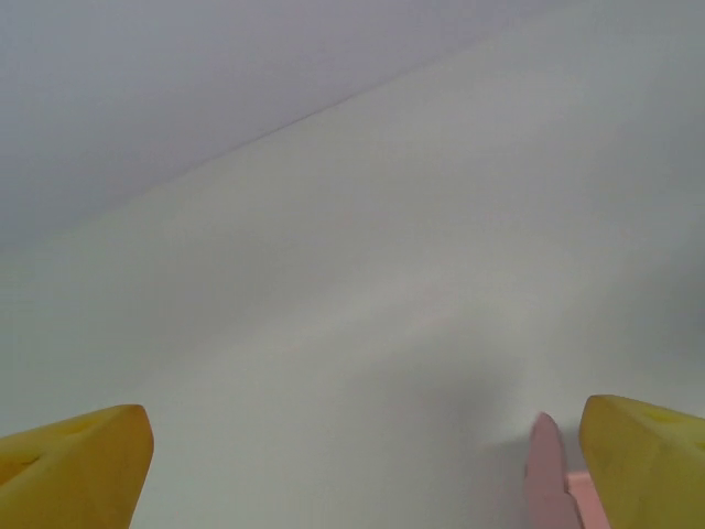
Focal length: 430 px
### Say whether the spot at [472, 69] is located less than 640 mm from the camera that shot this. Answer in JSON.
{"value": true}

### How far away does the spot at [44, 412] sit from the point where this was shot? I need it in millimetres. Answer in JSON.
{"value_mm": 386}

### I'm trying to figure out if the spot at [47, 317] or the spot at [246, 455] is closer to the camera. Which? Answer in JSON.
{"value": "spot at [246, 455]"}

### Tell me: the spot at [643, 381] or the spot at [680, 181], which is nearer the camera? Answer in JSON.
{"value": "spot at [643, 381]"}

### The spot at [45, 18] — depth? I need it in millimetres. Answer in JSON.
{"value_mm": 350}

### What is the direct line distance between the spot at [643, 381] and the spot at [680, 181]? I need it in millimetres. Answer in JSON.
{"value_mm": 190}

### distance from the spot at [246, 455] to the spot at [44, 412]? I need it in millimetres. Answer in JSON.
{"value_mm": 199}

